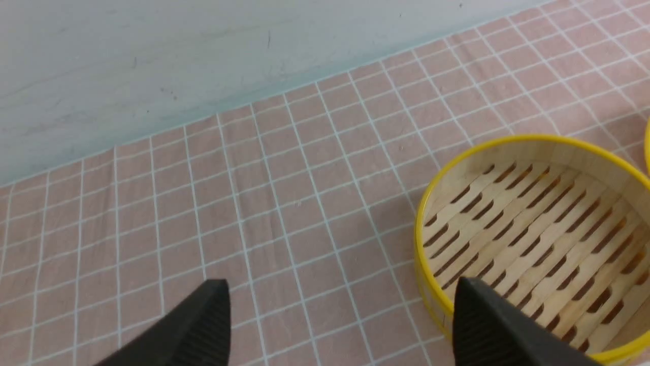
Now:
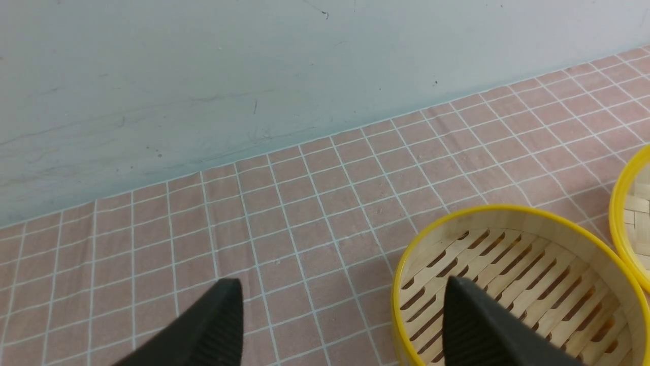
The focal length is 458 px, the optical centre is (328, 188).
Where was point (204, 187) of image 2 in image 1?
[221, 129]
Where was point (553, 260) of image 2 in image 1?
[583, 192]
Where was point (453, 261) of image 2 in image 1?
[477, 196]
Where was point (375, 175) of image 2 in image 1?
[395, 110]
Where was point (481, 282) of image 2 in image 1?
[506, 218]
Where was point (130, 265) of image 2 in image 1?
[153, 210]
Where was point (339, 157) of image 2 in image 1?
[358, 93]
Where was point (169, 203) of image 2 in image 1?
[187, 147]
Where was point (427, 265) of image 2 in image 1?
[451, 201]
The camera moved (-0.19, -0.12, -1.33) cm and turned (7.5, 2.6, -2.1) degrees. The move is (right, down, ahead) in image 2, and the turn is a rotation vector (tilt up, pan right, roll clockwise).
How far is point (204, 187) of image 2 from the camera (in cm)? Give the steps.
In image 1: (221, 129)
Lens distortion: small
Without the rotation = (221, 129) rotated by (-7.5, -2.6, 2.1) degrees = (201, 185)
Disparity in x = 201 - 204 = -3 px, too small to triangulate
Estimated depth ≈ 64.8 cm
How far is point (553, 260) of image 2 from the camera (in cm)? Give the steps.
In image 1: (583, 192)
Lens distortion: small
Without the rotation = (583, 192) rotated by (-7.5, -2.6, 2.1) degrees = (558, 260)
Disparity in x = 558 - 553 = 5 px, too small to triangulate
Estimated depth ≈ 47.7 cm
